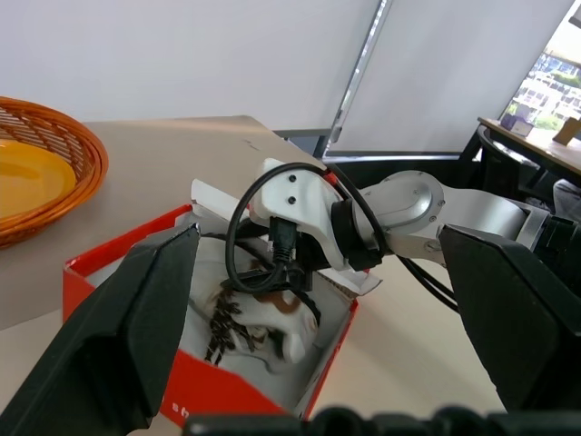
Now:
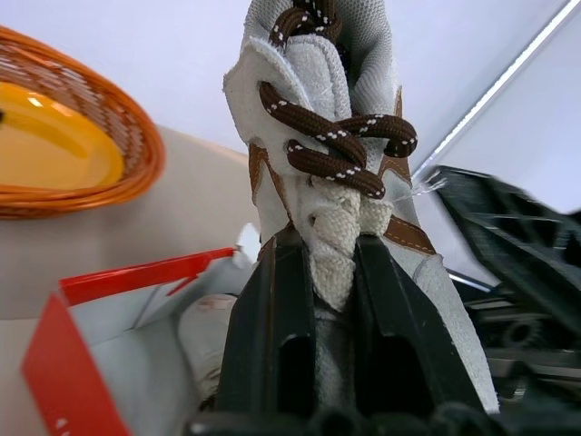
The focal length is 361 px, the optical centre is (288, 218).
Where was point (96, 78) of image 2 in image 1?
[14, 104]
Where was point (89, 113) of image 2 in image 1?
[23, 137]
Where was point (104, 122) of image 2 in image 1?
[40, 140]
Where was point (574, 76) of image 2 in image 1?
out of view
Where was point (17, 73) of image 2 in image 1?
out of view
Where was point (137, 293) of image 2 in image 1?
hidden
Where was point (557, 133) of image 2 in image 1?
out of view
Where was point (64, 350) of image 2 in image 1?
hidden
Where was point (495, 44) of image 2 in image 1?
out of view
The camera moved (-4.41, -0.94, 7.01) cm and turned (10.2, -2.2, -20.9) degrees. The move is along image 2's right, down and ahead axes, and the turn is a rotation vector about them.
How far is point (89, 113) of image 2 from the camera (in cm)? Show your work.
In image 1: (23, 137)
Lens distortion: small
Corrected for the turn = (23, 137) rotated by (-10.2, 2.2, 20.9) degrees = (86, 122)
Disparity in y = 122 - 113 = 9 px, too small to triangulate
Depth by eye ≈ 41.5 cm
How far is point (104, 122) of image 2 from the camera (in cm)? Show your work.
In image 1: (40, 140)
Lens distortion: small
Corrected for the turn = (40, 140) rotated by (-10.2, 2.2, 20.9) degrees = (99, 130)
Disparity in y = 130 - 122 = 8 px, too small to triangulate
Depth by eye ≈ 41.5 cm
